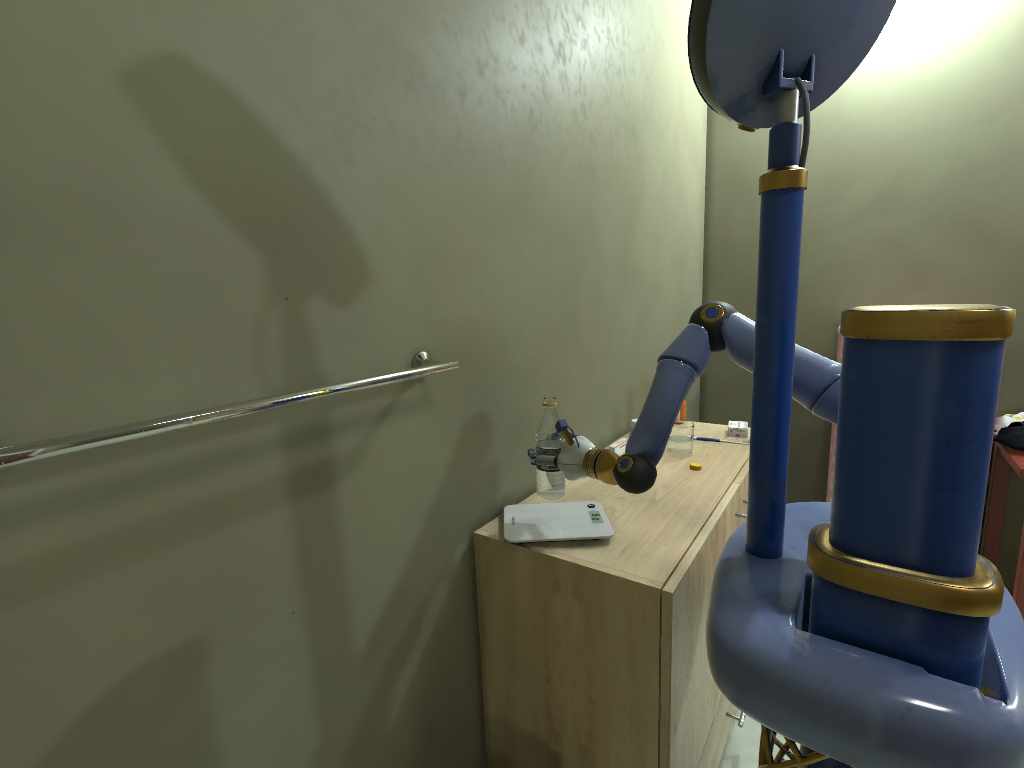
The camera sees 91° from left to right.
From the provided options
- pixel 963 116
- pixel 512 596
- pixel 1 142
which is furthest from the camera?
pixel 963 116

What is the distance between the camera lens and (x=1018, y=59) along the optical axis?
1714 millimetres

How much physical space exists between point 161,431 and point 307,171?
0.400 metres

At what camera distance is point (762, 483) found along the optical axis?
2.383 feet

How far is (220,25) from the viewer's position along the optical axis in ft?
1.949

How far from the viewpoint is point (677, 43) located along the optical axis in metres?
1.899

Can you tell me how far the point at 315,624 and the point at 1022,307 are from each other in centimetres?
247.0

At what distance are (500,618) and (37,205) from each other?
3.215 ft

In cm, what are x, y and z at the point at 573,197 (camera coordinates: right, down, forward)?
(16.2, -49.2, 132.1)

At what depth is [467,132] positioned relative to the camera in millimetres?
964

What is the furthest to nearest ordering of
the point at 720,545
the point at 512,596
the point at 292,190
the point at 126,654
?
the point at 720,545 > the point at 512,596 > the point at 292,190 > the point at 126,654

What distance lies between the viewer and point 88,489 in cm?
52.1

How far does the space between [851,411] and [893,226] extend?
193.1cm

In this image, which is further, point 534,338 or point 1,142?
point 534,338

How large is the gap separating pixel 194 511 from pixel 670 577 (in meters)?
0.732

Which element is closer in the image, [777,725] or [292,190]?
[777,725]

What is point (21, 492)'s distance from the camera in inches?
18.86

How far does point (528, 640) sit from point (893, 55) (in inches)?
95.28

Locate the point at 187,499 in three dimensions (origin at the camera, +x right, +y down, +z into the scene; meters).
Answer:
(-0.389, 0.138, 0.600)

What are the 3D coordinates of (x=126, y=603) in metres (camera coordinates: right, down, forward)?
(-0.428, 0.244, 0.556)

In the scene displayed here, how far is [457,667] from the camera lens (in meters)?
1.051

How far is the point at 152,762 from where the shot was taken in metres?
0.588

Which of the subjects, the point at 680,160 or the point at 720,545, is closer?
the point at 720,545
